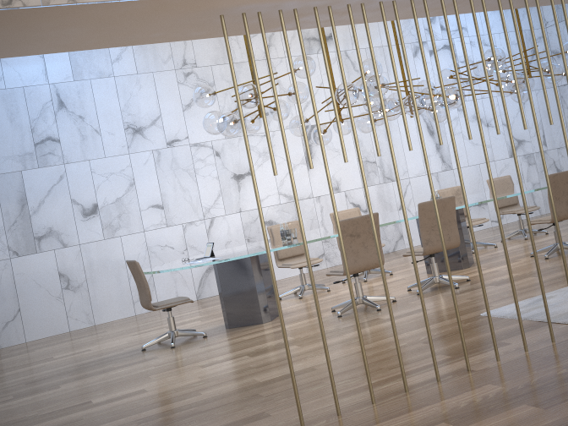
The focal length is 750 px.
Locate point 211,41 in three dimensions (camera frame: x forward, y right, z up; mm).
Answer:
(12491, -1213, 2874)

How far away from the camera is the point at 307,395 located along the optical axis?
5072mm

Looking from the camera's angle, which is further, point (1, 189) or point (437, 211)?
point (1, 189)

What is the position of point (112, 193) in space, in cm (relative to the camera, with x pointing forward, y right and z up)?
(1173, -266, 30)

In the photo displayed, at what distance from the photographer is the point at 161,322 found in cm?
1035

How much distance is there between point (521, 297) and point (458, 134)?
7767 mm

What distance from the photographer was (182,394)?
5860mm

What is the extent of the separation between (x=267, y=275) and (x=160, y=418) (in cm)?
353

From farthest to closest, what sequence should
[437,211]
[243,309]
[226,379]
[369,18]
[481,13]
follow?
1. [481,13]
2. [243,309]
3. [226,379]
4. [369,18]
5. [437,211]

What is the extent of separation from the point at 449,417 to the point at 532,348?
1.32 meters

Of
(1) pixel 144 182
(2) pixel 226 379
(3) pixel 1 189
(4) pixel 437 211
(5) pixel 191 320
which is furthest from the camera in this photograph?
(1) pixel 144 182

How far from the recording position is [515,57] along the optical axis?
14943 mm

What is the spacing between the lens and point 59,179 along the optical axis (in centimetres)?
1144

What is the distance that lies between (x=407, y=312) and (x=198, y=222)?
5.58 m

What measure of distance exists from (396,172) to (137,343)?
512cm

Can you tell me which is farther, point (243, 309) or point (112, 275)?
point (112, 275)

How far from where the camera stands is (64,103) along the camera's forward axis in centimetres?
1152

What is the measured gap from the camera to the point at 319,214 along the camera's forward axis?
1307cm

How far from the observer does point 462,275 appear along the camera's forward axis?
29.5 ft

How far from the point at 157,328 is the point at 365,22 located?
6.16 metres

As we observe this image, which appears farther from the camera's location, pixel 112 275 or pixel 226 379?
pixel 112 275

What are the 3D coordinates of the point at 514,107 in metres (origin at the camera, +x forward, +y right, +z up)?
(14.85, 4.62, 2.11)

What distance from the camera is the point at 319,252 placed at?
513 inches
